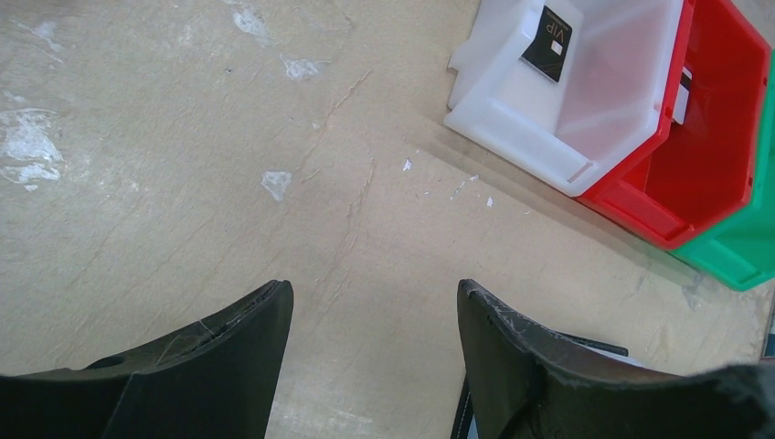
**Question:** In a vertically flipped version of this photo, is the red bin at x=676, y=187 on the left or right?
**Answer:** right

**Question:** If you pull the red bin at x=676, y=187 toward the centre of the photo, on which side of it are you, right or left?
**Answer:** left

